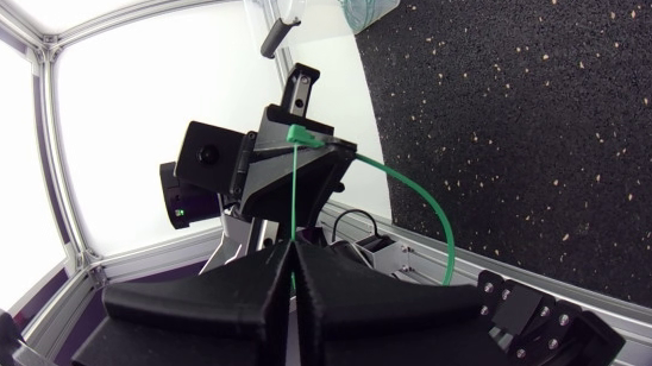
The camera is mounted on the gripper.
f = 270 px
Prompt: The spot at (377,5) is how far from the camera, in cm?
Response: 30.0 cm

Prompt: Is the spot at (380,295) out past 3 cm from the camera? Yes or no?
Response: yes

Prompt: Depth estimate for the spot at (339,8), please. [cm]
Response: 27.8 cm

Prompt: between the spot at (204,206) and the spot at (171,55) which is further from camera
Response: the spot at (171,55)

Prompt: Is the spot at (489,136) or is the spot at (132,143) the farther one from the camera?
Response: the spot at (132,143)

